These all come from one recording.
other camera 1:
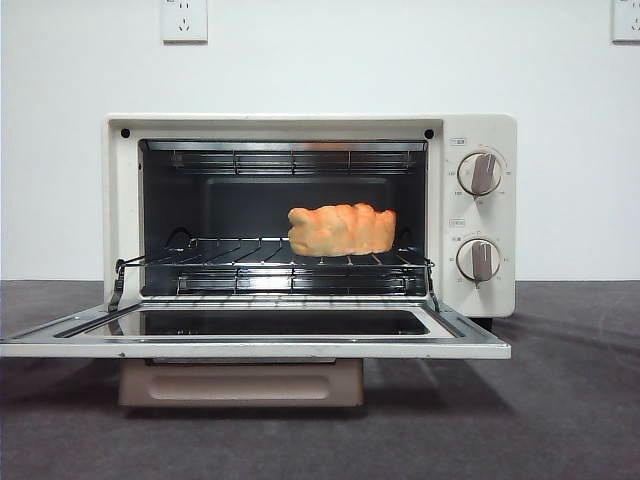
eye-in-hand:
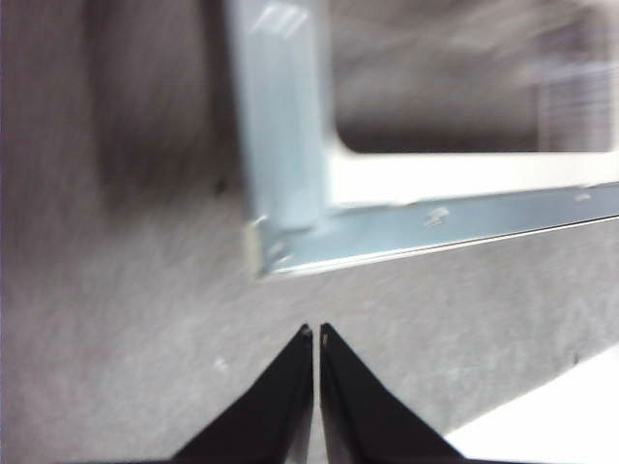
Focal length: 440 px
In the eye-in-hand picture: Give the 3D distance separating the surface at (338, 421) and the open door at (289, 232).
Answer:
74 mm
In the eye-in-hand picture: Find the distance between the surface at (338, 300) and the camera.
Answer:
214 mm
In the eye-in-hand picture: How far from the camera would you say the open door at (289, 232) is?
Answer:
144 mm
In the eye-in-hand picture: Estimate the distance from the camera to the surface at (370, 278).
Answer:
225 mm
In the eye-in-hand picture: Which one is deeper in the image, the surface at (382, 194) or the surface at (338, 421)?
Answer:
The surface at (382, 194)
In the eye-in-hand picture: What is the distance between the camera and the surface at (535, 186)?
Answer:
227 mm
